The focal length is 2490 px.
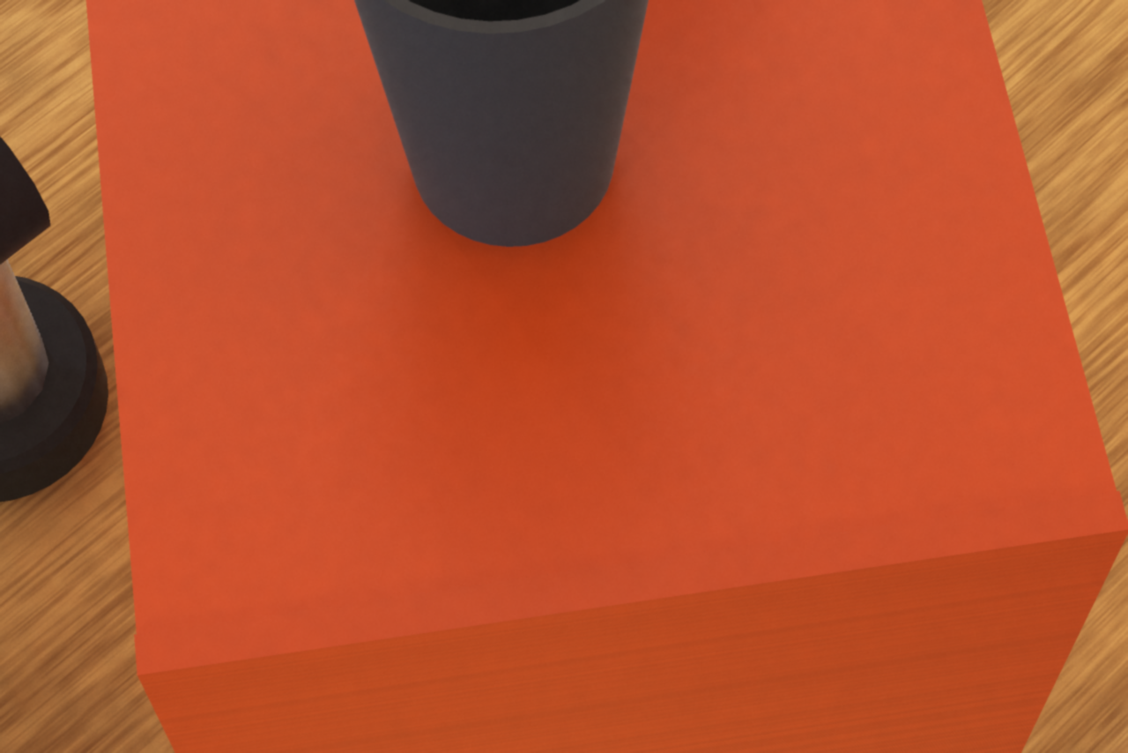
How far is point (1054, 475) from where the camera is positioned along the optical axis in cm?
58.4

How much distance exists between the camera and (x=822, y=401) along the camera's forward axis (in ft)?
1.948

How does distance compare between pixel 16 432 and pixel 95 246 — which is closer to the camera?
pixel 16 432

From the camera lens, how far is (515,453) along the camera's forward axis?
1.931 feet

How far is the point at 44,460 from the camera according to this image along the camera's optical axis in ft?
3.482

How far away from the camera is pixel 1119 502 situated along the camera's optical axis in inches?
22.86

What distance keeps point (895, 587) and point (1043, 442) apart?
4.9cm

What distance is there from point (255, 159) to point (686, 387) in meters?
0.125

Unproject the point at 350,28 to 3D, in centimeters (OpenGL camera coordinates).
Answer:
(-5.5, 9.0, -64.3)

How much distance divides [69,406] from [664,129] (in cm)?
50.1

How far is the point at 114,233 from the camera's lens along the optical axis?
2.024 feet

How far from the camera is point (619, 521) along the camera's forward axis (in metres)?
0.581

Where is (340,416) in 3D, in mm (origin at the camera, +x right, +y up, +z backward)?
(-53, -10, -594)

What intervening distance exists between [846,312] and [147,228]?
17.4 centimetres

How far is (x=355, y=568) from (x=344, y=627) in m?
0.015

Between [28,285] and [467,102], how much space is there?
58.8 cm

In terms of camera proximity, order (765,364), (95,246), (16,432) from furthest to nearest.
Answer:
(95,246), (16,432), (765,364)

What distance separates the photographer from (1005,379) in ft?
1.955

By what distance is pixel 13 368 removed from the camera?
1.033 m

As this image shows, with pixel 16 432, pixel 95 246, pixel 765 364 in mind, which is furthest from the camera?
pixel 95 246

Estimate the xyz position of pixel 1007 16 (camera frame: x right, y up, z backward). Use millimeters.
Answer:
(212, 172, -1189)
